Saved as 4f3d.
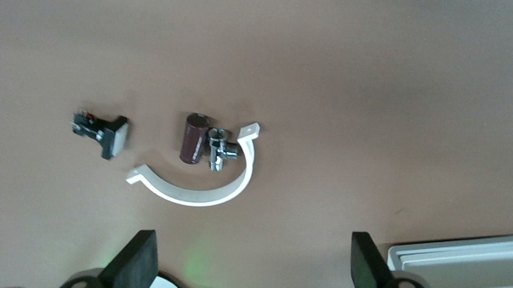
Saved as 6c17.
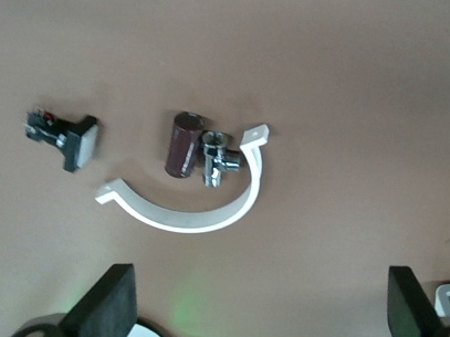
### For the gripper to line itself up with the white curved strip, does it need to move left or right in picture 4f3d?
left

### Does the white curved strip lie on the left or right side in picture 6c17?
left

